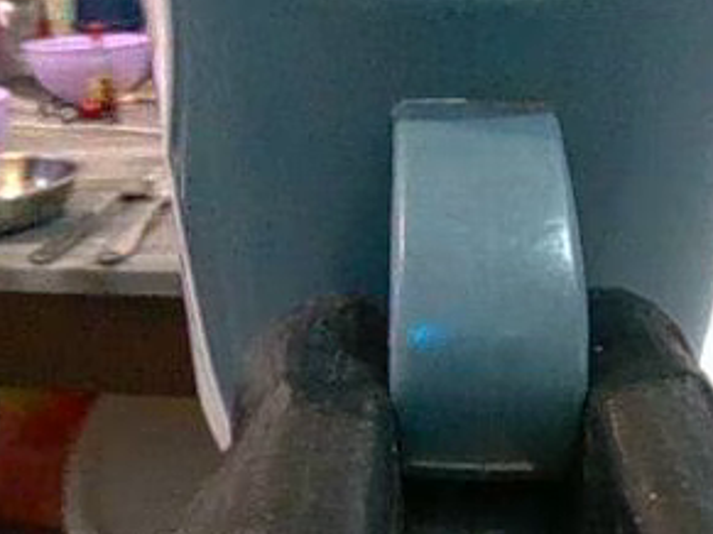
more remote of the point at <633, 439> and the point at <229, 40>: the point at <229, 40>
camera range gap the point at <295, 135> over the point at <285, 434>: 1.1 in
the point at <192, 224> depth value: 4.9 in
